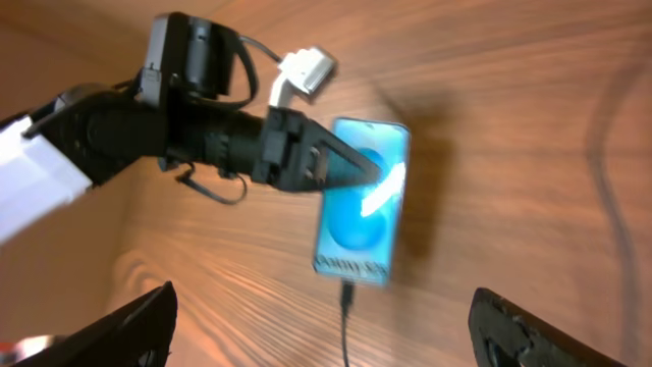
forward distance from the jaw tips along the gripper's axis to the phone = 187 millimeters
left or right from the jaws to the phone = Right
